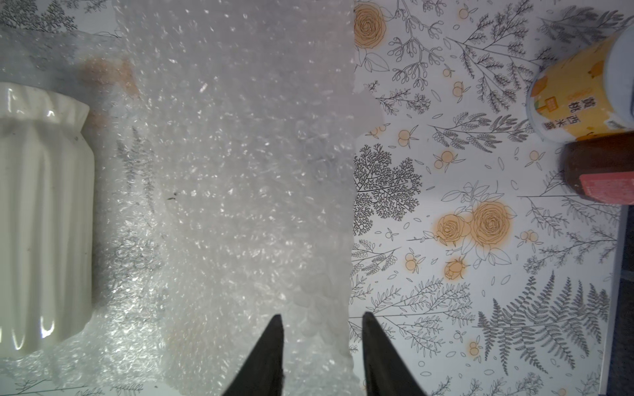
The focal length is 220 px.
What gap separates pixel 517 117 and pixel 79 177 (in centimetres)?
42.7

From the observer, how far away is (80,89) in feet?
0.674

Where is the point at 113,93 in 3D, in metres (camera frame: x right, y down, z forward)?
(-0.193, -0.092, 0.207)

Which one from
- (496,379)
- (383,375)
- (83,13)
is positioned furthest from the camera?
(496,379)

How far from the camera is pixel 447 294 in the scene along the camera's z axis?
0.744 feet

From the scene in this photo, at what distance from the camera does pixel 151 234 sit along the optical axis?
0.212 meters

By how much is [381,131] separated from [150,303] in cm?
27.4

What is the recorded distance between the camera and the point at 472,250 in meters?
0.227

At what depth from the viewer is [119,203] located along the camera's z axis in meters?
0.210

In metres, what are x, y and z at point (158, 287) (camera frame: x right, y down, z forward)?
(-0.156, 0.079, 0.214)

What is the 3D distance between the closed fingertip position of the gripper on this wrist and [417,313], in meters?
0.173

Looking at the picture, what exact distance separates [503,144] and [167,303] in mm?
364

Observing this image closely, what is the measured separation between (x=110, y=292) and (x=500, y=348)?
39.5 centimetres

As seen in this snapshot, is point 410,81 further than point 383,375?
Yes

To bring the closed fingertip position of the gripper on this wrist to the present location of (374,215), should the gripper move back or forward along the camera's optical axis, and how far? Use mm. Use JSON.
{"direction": "forward", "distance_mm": 125}

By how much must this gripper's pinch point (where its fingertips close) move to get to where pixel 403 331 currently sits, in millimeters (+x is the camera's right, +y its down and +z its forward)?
(84, 75, 131)

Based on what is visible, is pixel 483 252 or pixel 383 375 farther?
pixel 483 252

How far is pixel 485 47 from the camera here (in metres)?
0.221

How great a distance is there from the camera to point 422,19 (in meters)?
0.217

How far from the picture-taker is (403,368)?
6.7cm

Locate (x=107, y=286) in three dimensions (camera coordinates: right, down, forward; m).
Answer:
(-0.204, 0.077, 0.212)

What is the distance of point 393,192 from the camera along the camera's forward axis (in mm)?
220

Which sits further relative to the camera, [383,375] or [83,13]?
[83,13]

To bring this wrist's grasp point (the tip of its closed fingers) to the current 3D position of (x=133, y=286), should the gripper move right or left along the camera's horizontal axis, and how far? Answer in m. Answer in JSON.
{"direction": "left", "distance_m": 0.180}

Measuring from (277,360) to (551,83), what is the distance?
298 mm

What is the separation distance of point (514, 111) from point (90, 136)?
413 millimetres

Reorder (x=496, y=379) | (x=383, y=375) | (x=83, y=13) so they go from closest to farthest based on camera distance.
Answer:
1. (x=383, y=375)
2. (x=83, y=13)
3. (x=496, y=379)
